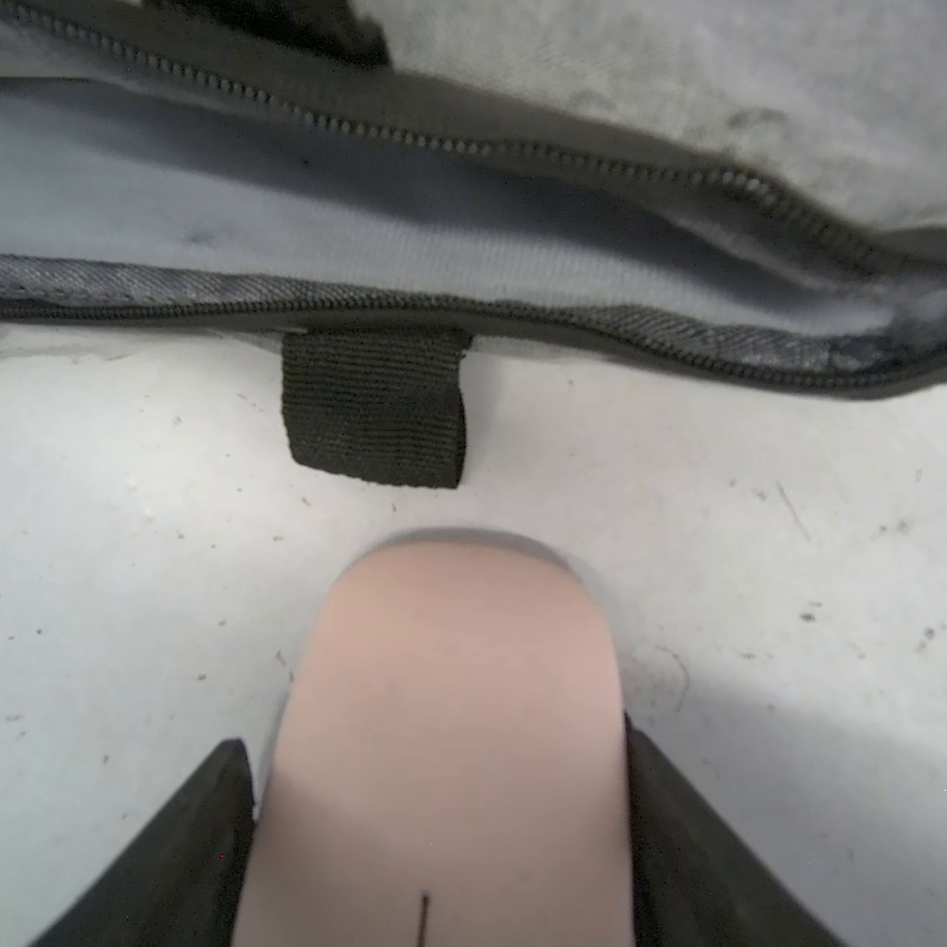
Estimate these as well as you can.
Which half, top or bottom, does the grey fabric at (842,93) occupy after the frame is given a three-quarter turn clockwise?
top
In which direction, right or left, would the grey fabric at (842,93) travel across the frame if it were taken away from the middle?
right
